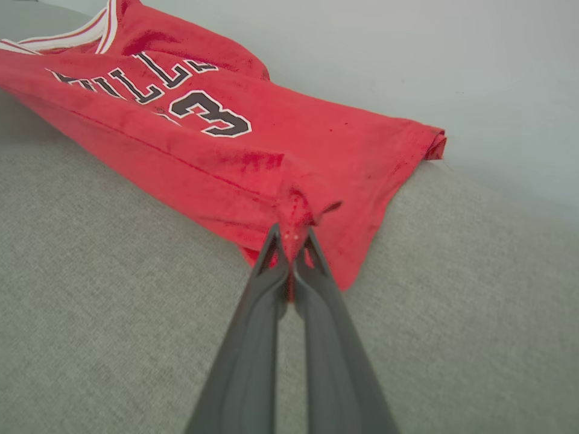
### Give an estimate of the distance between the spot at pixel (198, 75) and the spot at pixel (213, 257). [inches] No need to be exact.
That's roughly 8 inches.

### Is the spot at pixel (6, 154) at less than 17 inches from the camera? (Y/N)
Y

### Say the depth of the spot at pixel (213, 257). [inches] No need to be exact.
Roughly 8 inches from the viewpoint.

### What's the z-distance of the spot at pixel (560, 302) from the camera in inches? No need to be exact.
Around 8 inches.

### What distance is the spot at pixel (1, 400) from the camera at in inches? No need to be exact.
Somewhere near 6 inches.

